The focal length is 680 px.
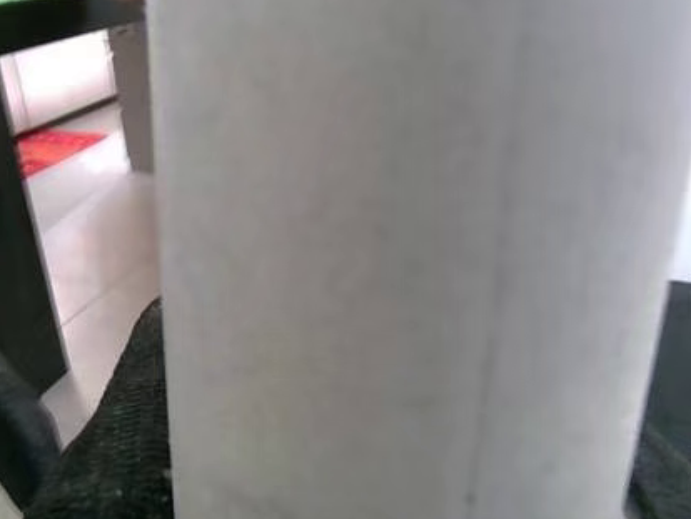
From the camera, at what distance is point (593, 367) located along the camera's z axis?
0.182 ft

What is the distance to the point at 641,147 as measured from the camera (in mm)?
50

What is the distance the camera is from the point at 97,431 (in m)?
0.06

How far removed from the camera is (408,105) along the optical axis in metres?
0.04

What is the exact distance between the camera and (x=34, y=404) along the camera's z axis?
203 mm

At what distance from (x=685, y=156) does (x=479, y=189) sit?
18mm

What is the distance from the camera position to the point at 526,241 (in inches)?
1.92

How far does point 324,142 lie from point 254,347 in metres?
0.02

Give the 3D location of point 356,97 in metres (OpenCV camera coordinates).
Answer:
(0.001, -0.011, 0.046)

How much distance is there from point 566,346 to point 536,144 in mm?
16

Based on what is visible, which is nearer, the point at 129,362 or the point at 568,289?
the point at 568,289

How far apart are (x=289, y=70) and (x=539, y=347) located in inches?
1.09

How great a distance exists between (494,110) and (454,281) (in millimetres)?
12

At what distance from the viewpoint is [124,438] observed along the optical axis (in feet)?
0.21

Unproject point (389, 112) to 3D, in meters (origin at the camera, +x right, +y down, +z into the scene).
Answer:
(0.003, -0.010, 0.046)

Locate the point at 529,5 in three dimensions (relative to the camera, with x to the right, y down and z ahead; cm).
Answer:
(1.2, -1.6, 4.4)

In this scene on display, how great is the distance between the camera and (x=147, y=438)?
6.3 cm

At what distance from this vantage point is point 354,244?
4.8cm

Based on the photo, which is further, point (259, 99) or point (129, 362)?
point (129, 362)
